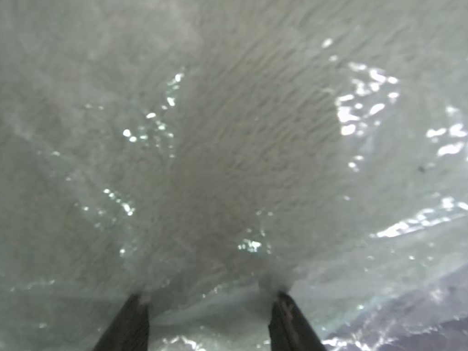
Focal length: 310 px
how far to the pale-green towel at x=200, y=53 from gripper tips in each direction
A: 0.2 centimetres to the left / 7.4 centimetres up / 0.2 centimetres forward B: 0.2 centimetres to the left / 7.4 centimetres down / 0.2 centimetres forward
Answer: A: 0.2 centimetres to the left / 7.4 centimetres up / 0.2 centimetres forward
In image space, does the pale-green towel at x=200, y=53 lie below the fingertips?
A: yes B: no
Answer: B: no
